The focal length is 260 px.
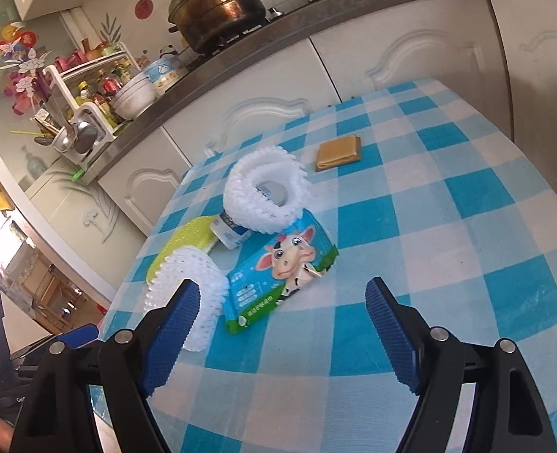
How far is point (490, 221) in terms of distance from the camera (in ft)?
0.521

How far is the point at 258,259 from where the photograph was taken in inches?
9.74

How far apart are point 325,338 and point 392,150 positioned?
0.233 meters

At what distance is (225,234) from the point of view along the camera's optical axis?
0.278 metres

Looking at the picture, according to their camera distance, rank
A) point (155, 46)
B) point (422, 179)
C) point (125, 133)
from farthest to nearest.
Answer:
point (155, 46), point (125, 133), point (422, 179)

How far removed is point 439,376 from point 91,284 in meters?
0.969

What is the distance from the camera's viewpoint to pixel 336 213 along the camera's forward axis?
0.261m

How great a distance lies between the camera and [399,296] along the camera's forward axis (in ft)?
0.546

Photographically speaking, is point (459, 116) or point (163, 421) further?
point (459, 116)

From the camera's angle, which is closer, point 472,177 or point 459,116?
point 472,177

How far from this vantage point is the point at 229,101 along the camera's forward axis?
0.525 meters

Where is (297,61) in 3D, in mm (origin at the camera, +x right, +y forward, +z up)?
(36, 442, 328)

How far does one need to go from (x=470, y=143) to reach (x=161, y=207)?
0.827 m

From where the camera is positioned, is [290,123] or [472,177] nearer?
[472,177]

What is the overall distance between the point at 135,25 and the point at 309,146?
1115mm

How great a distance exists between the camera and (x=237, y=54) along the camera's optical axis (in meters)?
0.423

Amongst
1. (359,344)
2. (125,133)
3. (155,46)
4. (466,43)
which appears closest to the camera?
(359,344)

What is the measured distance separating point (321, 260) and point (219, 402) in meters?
0.144

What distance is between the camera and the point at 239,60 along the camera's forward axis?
17.04 inches

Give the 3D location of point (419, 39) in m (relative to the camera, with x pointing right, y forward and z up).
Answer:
(0.275, 0.355, 0.364)

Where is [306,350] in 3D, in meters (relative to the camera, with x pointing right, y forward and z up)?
(0.020, 0.173, -0.090)

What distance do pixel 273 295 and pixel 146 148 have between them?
0.630 m

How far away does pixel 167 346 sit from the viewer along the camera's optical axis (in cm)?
7.7
